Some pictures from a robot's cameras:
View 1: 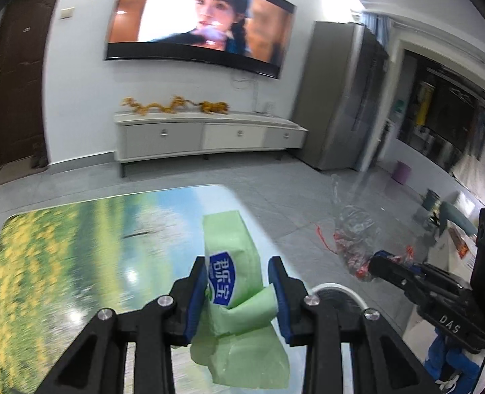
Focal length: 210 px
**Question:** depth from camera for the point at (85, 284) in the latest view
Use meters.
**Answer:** I'd say 0.21 meters.

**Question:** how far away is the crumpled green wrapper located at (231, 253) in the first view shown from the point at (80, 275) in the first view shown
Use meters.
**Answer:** Estimated: 0.28 meters.

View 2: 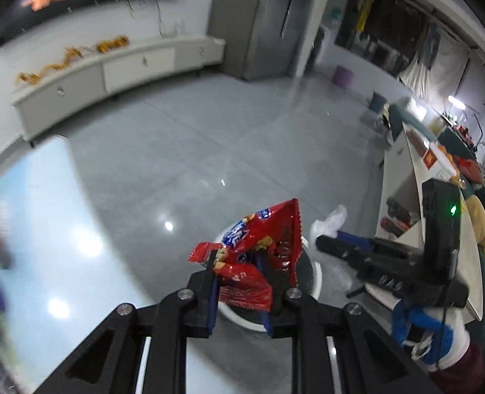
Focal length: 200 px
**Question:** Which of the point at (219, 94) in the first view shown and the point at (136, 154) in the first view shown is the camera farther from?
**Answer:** The point at (219, 94) in the first view shown is the farther one.

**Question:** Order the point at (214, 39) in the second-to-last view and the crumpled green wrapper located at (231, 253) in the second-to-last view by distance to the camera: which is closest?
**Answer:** The crumpled green wrapper located at (231, 253) in the second-to-last view sits closer.

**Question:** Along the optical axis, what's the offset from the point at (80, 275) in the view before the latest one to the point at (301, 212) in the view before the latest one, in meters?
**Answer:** 1.15 meters more distance.

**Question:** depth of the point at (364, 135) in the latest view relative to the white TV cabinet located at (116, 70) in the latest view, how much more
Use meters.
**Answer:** I'd say 0.68 meters.

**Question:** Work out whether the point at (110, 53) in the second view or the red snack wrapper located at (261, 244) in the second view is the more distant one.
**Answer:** The farther one is the point at (110, 53) in the second view.

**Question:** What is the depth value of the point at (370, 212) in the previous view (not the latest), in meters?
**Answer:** The camera is 1.62 meters from the point at (370, 212) in the previous view (not the latest).

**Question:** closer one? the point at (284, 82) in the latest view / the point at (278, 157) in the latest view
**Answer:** The point at (278, 157) in the latest view is closer.

